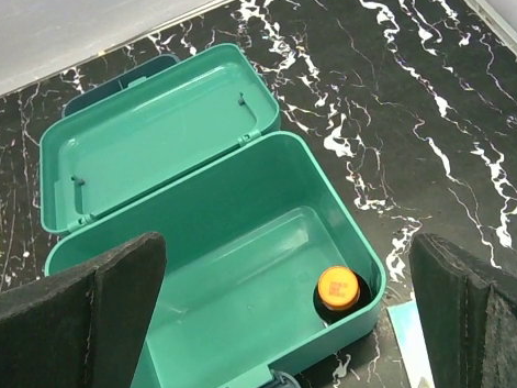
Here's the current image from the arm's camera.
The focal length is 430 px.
[request] my fingertips and the orange cap @ column 339, row 288: how far apart?
A. 0.166 m
B. 0.337 m
[reply] A. 0.166 m
[request] Along the approach axis only, how far from the fingertips to the white-blue strip @ column 414, row 365?
A. 0.036 m
B. 0.084 m
C. 0.129 m
D. 0.055 m
[reply] A. 0.036 m
[request] Do you need to move left to be aligned with the white-blue strip @ column 414, row 365?
A. No
B. Yes
[reply] A. No
